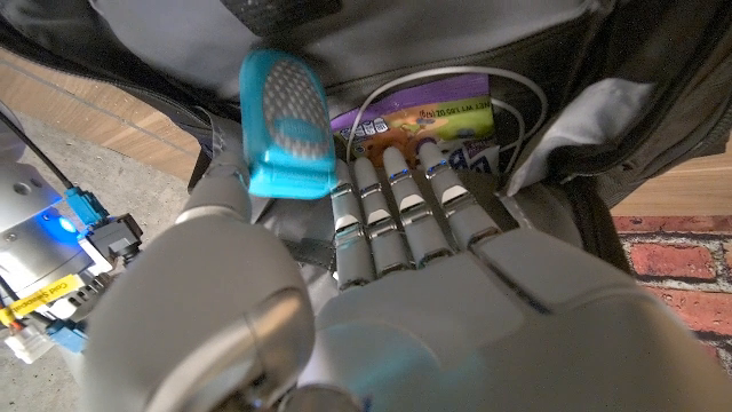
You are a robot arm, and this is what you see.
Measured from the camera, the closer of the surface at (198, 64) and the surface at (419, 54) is the surface at (419, 54).
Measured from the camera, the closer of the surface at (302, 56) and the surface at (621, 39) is the surface at (621, 39).
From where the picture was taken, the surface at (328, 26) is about 146 mm away.
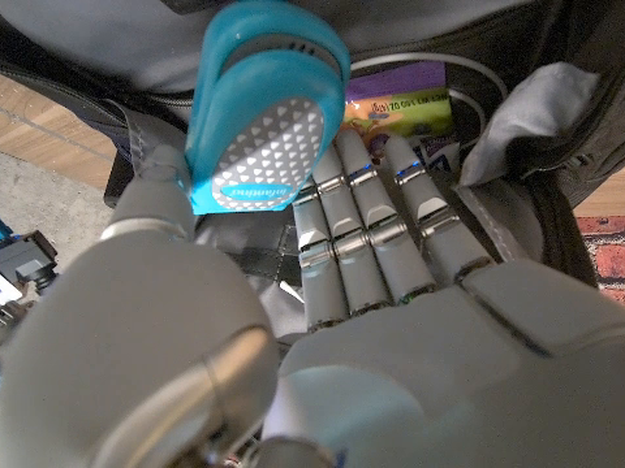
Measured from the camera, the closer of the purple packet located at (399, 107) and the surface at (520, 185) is the surface at (520, 185).
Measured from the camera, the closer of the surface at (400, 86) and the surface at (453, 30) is the surface at (453, 30).
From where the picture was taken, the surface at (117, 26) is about 172 mm away.
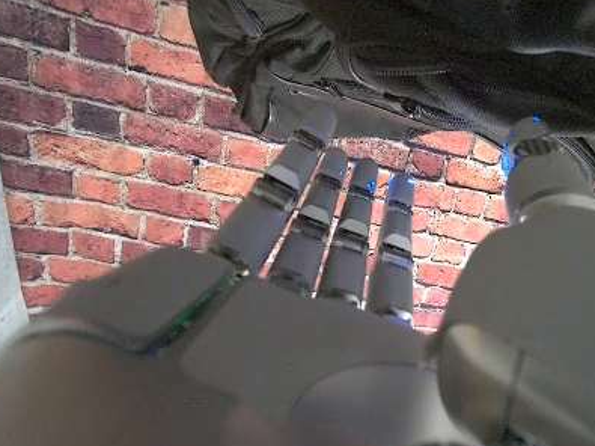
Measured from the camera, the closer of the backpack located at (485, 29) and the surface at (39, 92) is the backpack located at (485, 29).
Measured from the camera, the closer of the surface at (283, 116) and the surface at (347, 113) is the surface at (283, 116).
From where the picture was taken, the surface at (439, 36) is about 126 mm away.
